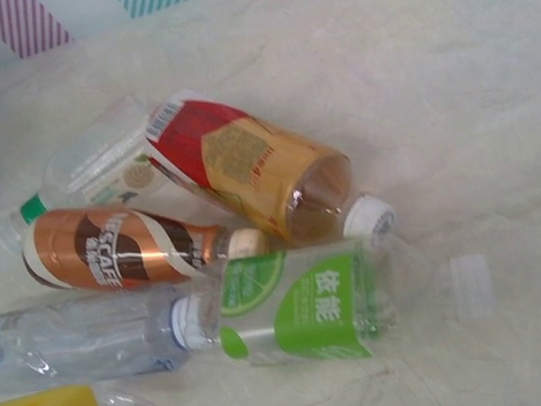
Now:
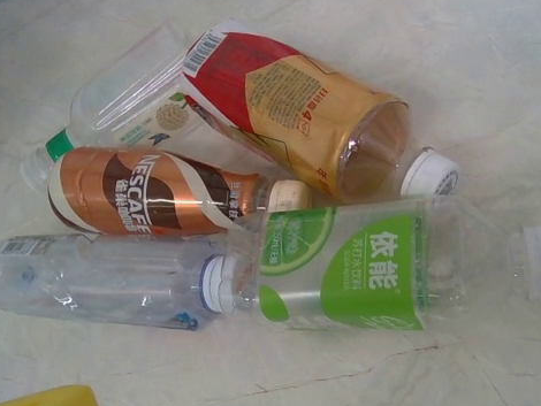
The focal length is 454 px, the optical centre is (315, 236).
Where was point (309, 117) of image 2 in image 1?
[258, 173]
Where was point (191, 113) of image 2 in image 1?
[156, 172]
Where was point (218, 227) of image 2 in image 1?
[182, 275]
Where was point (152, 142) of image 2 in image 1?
[121, 200]
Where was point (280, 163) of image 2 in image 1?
[238, 214]
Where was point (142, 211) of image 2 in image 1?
[112, 265]
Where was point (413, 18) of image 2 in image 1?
[353, 77]
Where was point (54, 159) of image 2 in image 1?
[28, 222]
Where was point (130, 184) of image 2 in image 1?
[100, 242]
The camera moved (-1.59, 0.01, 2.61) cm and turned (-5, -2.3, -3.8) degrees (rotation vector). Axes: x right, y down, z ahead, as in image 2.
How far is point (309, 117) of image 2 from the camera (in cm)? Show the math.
Match in image 1: (258, 173)
Lens distortion: small
With the camera's turn undone = (258, 173) rotated by (5, 2.3, 3.8) degrees = (281, 129)
Disparity in x = 281 − 309 = -28 px
Pixels from centre = 281 − 315 = -34 px
Depth = (focal length × move right − pixels from centre × move ahead) / disparity = (454 × (-1.59) − (-34) × 2.61) / (-28) = (-721.86 − (-88.74)) / (-28) = -633.12 / (-28) = 22.6 cm
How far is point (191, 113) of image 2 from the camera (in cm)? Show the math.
Match in image 1: (156, 172)
Lens distortion: small
With the camera's turn undone = (156, 172) rotated by (5, 2.3, 3.8) degrees = (180, 122)
Disparity in x = 180 − 191 = -11 px
Pixels from centre = 180 − 315 = -135 px
Depth = (focal length × move right − pixels from centre × move ahead) / disparity = (454 × (-1.59) − (-135) × 2.61) / (-11) = (-721.86 − (-352.35)) / (-11) = -369.51 / (-11) = 33.6 cm
